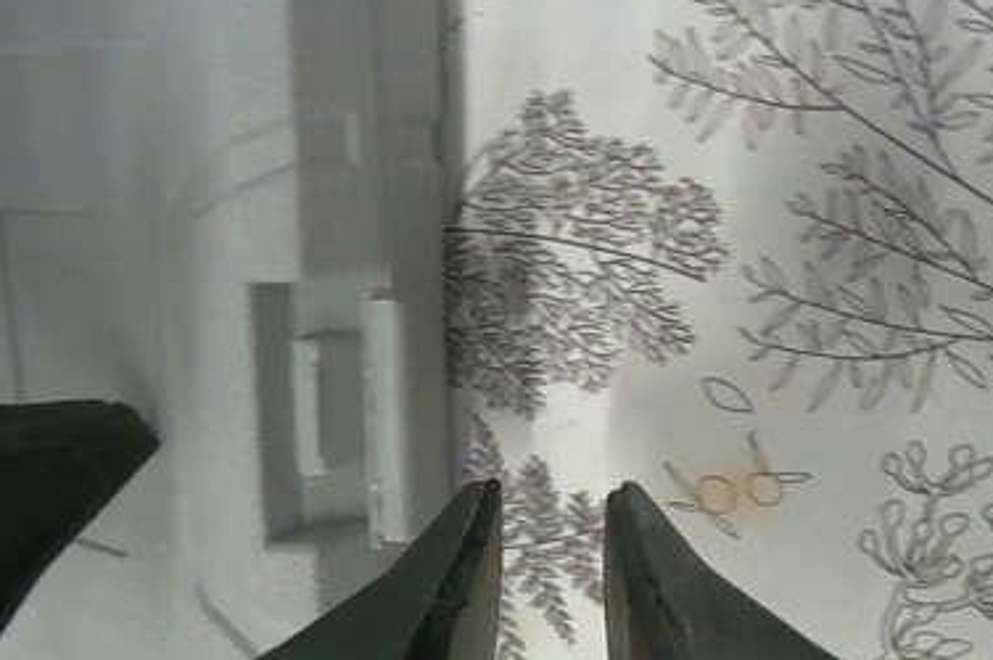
hand lateral shift for the floral cloth near (920, 143) (inches; count right as positive): +2.1
approach-axis distance from the jaw tips to the floral cloth near (920, 143) (inches): 1.6
